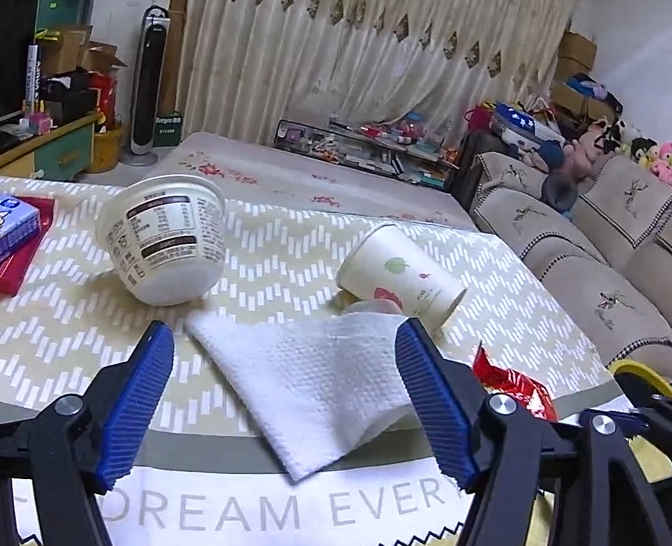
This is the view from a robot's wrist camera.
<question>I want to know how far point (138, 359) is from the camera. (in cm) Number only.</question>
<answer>8.8</answer>
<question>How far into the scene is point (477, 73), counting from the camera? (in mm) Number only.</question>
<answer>2512</answer>
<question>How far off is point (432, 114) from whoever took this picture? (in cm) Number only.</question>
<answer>272.2</answer>
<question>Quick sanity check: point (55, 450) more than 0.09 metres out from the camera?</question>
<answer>nope</answer>
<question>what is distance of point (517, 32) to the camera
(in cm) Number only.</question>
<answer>229.2</answer>
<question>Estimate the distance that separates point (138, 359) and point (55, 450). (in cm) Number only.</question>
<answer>3.7</answer>
